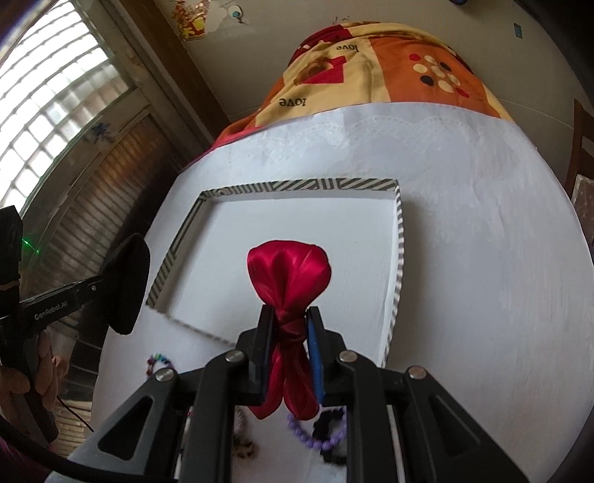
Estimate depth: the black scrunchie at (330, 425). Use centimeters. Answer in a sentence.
The black scrunchie at (330, 425) appears at a camera distance of 17.0 cm.
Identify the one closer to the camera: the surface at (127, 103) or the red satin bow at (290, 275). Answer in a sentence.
Comparing the surface at (127, 103) with the red satin bow at (290, 275), the nearer to the camera is the red satin bow at (290, 275).
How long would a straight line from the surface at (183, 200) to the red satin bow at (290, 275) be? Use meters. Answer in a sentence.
The segment joining the surface at (183, 200) and the red satin bow at (290, 275) has a length of 0.433 m.
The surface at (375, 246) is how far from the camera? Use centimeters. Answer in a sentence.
The z-distance from the camera to the surface at (375, 246) is 25.4 cm.
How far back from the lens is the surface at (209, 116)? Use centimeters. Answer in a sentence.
Looking through the camera, the surface at (209, 116) is about 66.2 cm away.
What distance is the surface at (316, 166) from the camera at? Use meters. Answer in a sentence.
In camera coordinates, the surface at (316, 166) has a depth of 0.326 m.
